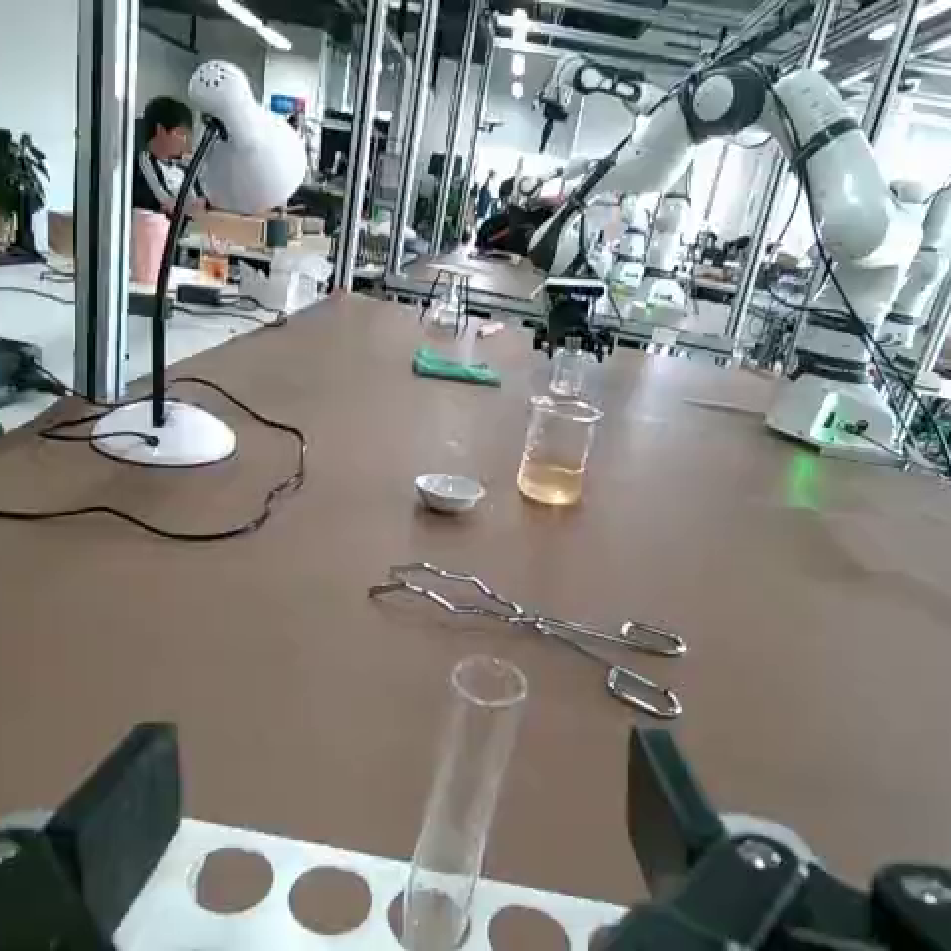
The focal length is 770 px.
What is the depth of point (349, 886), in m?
0.219
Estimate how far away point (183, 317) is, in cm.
140.8
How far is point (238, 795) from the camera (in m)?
0.367
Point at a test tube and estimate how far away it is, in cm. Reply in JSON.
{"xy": [488, 684], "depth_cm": 18.5}
